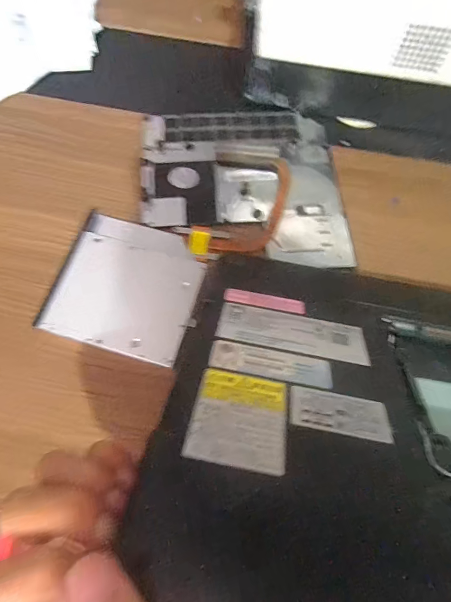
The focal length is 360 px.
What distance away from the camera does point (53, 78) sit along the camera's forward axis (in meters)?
0.465

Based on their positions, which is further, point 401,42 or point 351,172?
point 351,172

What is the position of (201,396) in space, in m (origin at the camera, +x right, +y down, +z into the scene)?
(-0.012, 0.050, 0.188)

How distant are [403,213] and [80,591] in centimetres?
41.1

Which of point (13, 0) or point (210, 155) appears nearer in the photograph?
point (210, 155)

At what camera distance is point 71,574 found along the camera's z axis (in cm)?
12.2

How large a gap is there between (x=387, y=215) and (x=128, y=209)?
0.275 m

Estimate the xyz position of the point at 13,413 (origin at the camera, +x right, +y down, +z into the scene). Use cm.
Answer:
(-18.0, 9.6, 30.8)

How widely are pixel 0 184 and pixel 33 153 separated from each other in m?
0.051

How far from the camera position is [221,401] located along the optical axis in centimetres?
18.6

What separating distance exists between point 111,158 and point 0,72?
19.9cm

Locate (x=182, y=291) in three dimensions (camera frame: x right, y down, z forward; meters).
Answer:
(-0.039, -0.008, 0.330)

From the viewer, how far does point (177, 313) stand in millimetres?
323

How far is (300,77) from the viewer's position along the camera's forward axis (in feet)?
1.348

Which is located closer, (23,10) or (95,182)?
(95,182)

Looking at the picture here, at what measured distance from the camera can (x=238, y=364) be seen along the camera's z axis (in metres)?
0.210

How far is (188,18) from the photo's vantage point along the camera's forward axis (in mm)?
512

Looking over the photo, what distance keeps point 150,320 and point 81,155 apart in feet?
0.758

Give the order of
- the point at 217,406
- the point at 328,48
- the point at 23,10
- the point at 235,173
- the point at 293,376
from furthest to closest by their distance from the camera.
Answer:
1. the point at 23,10
2. the point at 235,173
3. the point at 328,48
4. the point at 293,376
5. the point at 217,406

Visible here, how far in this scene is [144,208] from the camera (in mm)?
376

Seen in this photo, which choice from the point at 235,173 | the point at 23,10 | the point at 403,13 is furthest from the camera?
the point at 23,10

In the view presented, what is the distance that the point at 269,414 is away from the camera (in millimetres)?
183

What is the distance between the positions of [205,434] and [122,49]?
20.62 inches
